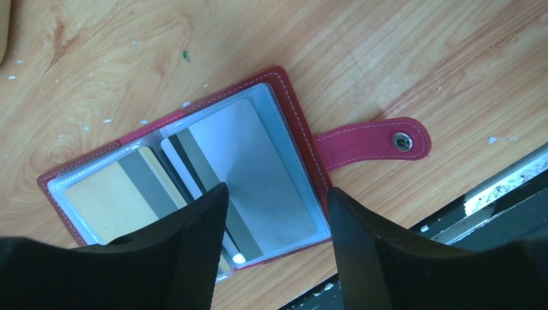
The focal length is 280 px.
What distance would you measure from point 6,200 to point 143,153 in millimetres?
111

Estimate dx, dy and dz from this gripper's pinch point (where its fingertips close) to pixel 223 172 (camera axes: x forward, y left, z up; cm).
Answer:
(0.0, 2.9, 1.1)

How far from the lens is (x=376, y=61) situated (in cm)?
13.8

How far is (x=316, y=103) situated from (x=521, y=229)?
14.3cm

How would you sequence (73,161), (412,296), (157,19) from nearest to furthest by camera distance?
(412,296)
(157,19)
(73,161)

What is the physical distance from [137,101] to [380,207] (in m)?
0.149

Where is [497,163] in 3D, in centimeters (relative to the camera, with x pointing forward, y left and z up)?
(15.0, -11.9, -0.3)

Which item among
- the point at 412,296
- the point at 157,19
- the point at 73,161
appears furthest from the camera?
the point at 73,161

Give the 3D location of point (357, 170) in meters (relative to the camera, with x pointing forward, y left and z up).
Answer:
(0.156, -0.044, -0.007)

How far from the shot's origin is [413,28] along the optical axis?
133mm

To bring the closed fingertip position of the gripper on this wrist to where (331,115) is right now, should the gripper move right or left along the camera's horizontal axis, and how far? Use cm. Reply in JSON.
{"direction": "right", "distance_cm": 2.8}

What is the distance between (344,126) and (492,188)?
0.093 meters

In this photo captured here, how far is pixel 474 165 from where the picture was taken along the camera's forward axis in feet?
0.496

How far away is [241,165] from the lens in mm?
147

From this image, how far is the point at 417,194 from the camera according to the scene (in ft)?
0.520

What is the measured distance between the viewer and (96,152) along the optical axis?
159mm

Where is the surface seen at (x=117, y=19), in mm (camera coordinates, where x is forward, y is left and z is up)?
(139, 81, 70)

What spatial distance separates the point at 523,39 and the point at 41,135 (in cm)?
26.0

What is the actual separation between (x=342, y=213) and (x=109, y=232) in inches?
5.12

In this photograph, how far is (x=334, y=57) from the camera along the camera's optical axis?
139mm

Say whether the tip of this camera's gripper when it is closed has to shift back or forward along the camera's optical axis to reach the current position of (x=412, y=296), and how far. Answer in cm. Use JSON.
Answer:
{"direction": "back", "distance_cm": 9.2}

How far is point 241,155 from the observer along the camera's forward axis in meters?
0.146

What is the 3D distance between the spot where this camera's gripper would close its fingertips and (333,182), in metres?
0.033

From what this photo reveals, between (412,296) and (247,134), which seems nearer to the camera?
(412,296)

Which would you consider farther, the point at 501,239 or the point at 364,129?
the point at 501,239

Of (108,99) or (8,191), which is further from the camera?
(8,191)

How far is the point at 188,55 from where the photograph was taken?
0.467 ft
